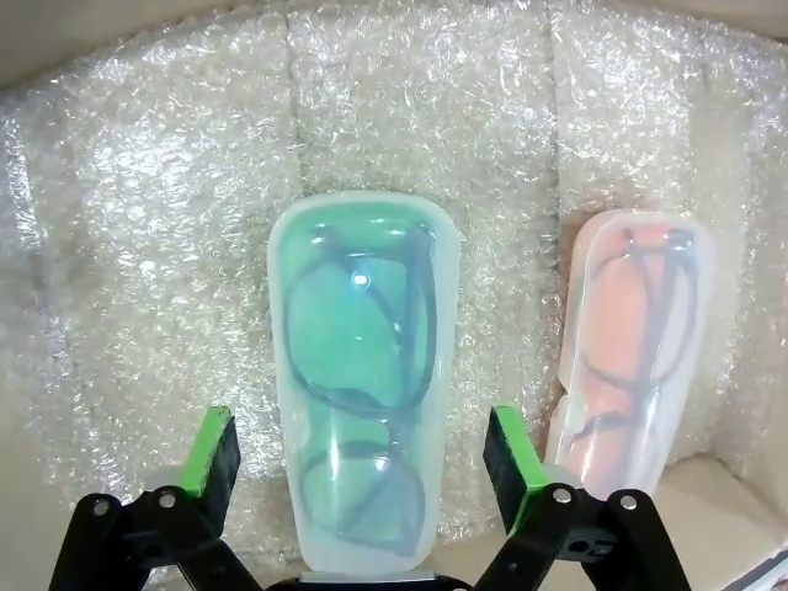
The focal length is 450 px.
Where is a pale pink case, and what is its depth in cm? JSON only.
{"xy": [634, 345], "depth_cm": 15.3}
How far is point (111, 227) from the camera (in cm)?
14.0
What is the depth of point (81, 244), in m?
0.140
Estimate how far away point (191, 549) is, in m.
0.076
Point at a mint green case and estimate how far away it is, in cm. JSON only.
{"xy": [362, 368], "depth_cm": 14.3}
